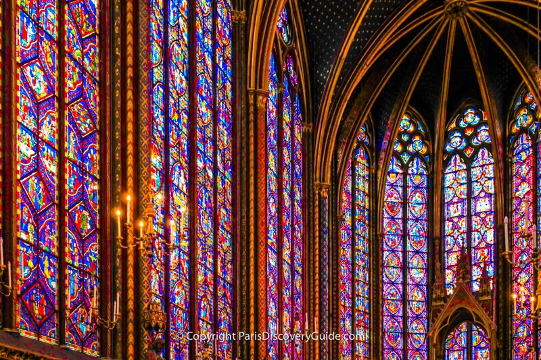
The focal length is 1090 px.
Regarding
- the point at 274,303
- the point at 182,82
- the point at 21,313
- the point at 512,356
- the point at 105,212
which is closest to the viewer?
the point at 21,313

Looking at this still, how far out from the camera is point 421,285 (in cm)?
3497

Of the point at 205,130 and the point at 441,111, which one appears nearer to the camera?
the point at 205,130

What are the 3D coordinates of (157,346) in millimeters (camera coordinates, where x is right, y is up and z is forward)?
(-1756, -2605, 17062)

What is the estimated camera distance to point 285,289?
1070 inches

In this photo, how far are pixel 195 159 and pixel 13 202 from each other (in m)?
7.18

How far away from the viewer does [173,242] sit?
63.0ft

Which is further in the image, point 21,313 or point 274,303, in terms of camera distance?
point 274,303

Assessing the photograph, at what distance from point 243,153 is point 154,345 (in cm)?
751

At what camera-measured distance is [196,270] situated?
800 inches

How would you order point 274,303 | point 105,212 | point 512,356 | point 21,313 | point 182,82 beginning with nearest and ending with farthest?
point 21,313 → point 105,212 → point 182,82 → point 274,303 → point 512,356

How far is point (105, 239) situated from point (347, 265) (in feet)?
57.9

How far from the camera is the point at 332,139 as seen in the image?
1225 inches

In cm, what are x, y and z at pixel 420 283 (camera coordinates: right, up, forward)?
(481, -331, 3500)

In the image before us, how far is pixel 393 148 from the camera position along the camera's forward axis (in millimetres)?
35906

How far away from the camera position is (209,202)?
21516mm

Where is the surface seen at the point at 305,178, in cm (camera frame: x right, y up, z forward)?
(95, 4, 2998)

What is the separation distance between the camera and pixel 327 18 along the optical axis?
2959cm

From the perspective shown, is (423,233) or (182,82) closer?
(182,82)

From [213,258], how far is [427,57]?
46.4ft

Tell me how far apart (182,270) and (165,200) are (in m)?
1.51

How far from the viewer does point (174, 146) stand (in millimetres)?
19766

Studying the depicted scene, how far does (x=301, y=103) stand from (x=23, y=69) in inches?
631
